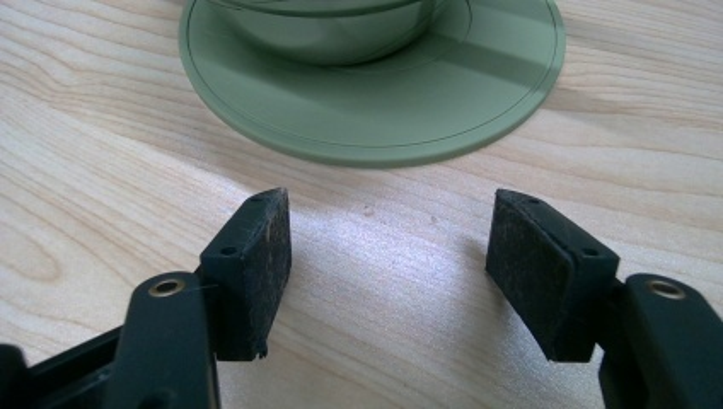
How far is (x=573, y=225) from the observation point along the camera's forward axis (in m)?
0.074

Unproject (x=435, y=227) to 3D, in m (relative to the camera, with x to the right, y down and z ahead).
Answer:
(0.023, 0.007, 0.114)

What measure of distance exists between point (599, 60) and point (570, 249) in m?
0.125

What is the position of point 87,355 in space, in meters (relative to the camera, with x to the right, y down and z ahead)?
(-0.045, 0.025, 0.060)

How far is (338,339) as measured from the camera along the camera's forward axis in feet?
0.321

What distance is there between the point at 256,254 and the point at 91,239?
0.247 ft

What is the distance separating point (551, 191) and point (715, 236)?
0.162 ft

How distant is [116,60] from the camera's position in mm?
150

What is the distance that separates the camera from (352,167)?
0.125 meters

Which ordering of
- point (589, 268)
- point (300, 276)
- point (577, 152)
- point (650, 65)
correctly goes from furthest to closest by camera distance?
point (650, 65), point (577, 152), point (300, 276), point (589, 268)

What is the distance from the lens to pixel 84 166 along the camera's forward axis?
125 millimetres

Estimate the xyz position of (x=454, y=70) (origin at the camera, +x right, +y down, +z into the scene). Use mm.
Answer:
(36, -51, 141)

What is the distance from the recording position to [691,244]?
0.367 ft

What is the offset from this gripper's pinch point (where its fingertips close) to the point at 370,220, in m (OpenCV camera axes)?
(-0.006, -0.001, 0.003)

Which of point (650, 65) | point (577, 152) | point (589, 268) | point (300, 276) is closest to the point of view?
point (589, 268)

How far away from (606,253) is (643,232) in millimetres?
66

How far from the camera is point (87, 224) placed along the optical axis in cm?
11.4

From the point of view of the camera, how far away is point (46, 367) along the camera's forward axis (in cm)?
5.7

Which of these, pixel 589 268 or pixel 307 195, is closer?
pixel 589 268

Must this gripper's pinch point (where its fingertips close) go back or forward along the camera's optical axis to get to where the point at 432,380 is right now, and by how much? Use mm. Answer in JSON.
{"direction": "back", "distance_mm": 19}

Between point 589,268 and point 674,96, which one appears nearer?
point 589,268

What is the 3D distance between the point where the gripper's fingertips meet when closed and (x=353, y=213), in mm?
12

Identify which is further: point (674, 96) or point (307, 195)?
point (674, 96)

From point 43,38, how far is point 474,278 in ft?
0.649

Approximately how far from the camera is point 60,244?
11.1cm

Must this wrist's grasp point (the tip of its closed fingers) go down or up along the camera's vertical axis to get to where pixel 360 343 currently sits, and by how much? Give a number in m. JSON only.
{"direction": "down", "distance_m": 0.030}
